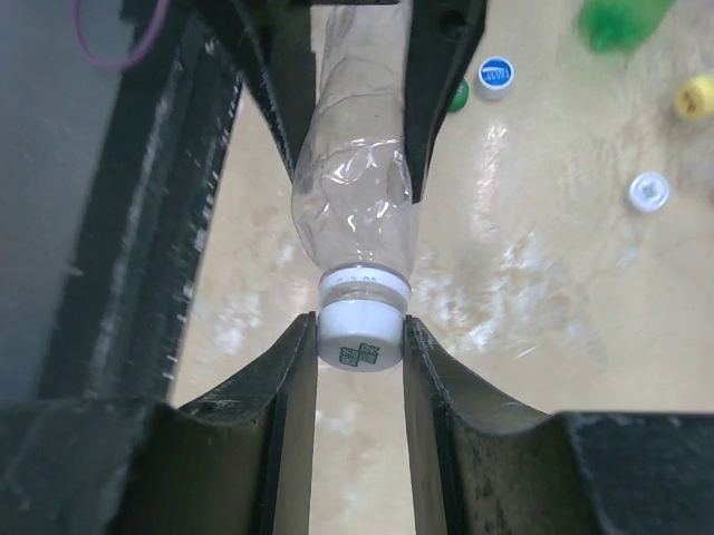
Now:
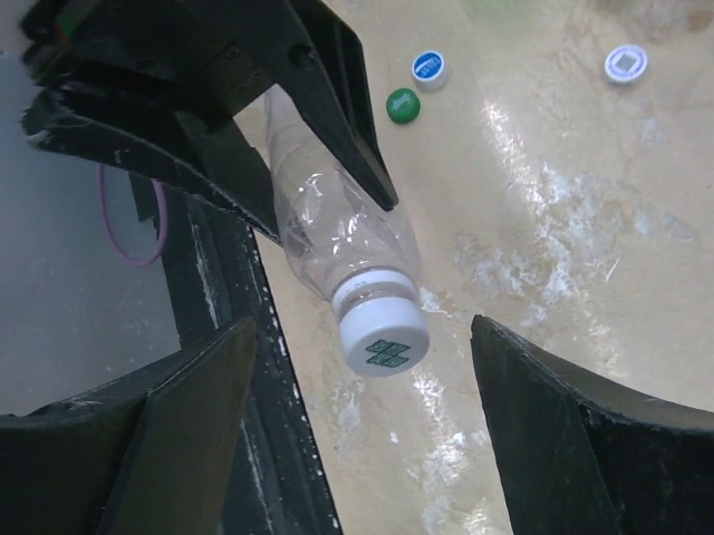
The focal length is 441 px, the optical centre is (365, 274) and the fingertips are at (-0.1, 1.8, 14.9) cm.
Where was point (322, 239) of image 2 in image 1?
[347, 206]
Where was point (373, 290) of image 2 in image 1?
[377, 291]
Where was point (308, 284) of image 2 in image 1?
[302, 233]
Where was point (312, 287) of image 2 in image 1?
[307, 240]
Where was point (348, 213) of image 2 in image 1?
[382, 194]
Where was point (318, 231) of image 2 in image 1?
[345, 195]
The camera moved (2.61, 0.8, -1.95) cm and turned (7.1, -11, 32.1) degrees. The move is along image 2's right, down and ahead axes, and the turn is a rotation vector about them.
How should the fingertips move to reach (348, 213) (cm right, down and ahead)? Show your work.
Match in image 1: (382, 194)
Lens distortion: small
Corrected for the turn = (382, 194) rotated by (-7.1, 11, -32.1) degrees = (432, 226)
Parallax in x = 432 - 348 = 84 px
Pixels from centre = 432 - 365 = 67 px
Depth = (focal length * move right - pixels from centre * move ahead) / parallax = (441 * 2.61 - 67 * (-1.95)) / 84 = (1151.01 - (-130.65)) / 84 = 1281.66 / 84 = 15.3 cm
Right of the camera = (x - centre x) * depth / focal length = (348 - 365) * 15.3 / 441 = -0.6 cm
Down from the camera = (y - centre y) * depth / focal length = (213 - 274) * 15.3 / 441 = -2.1 cm
From the fingertips = (right, down, depth) - fingertips = (-0.6, -2.1, 15.3) - (-0.1, 1.8, 14.9) = (-0.5, -3.9, 0.4) cm
Between the fingers? no
